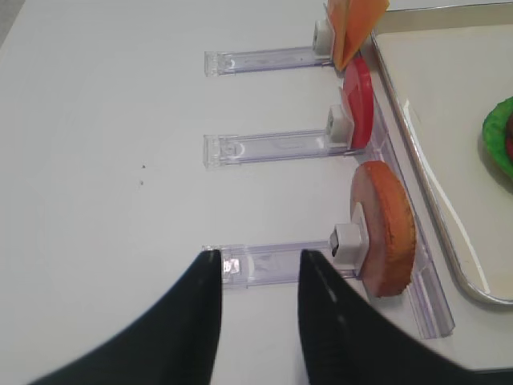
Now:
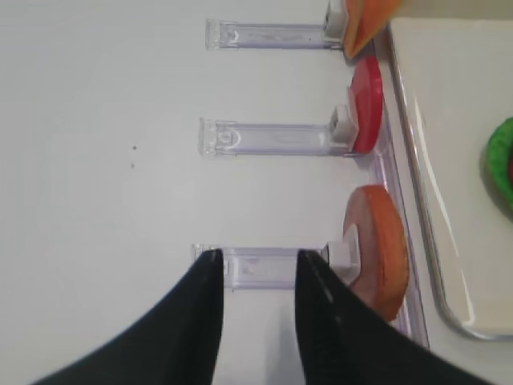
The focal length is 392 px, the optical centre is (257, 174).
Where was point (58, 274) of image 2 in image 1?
[74, 286]
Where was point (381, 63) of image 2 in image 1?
[371, 72]
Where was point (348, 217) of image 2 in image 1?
[353, 201]
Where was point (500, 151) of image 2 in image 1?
[495, 132]
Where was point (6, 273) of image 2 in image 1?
[23, 289]
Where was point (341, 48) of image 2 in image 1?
[332, 63]
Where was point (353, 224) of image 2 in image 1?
[357, 203]
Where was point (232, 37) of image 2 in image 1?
[229, 64]
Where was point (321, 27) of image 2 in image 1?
[311, 48]
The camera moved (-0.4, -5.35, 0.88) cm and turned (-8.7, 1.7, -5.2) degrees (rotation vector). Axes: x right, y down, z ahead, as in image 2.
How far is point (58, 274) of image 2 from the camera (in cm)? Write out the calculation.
Match in image 1: (74, 286)
Lens distortion: small
Without the rotation = (74, 286) rotated by (8.7, -1.7, 5.2) degrees = (58, 208)
Shift in y = 208 - 274 = -66 px
Pixels from centre = 208 - 174 = 34 px
Depth = (focal length × move down - pixels from centre × move ahead) / shift = (392 × (-5.35) - 34 × 0.88) / (-66) = (-2097.2 - 29.92) / (-66) = -2127.12 / (-66) = 32.2 cm
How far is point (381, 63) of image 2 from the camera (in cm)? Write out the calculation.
Match in image 1: (371, 72)
Lens distortion: small
Without the rotation = (371, 72) rotated by (8.7, -1.7, 5.2) degrees = (376, 18)
Shift in y = 18 - 63 = -45 px
Pixels from centre = 18 - 174 = -156 px
Depth = (focal length × move down - pixels from centre × move ahead) / shift = (392 × (-5.35) - (-156) × 0.88) / (-45) = (-2097.2 - (-137.28)) / (-45) = -1959.92 / (-45) = 43.6 cm
